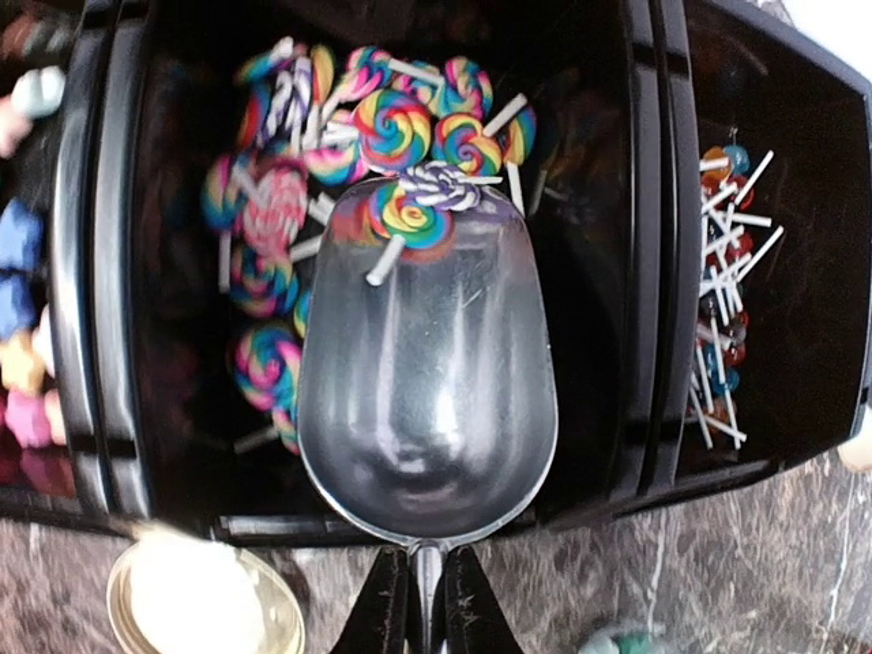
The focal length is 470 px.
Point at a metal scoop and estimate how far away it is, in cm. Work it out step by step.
Pixel: (428, 401)
Edges: (298, 409), (556, 429)
Span in pixels = sqrt((556 - 298)^2 + (429 - 409)^2) = 259 px
Real span: about 5.7 cm
Distance = focal length * real span / span in pixels = 470 * 5.7 / 259 = 10.3 cm
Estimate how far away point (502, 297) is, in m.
0.112
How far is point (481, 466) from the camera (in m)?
0.097
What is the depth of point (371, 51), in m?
0.131
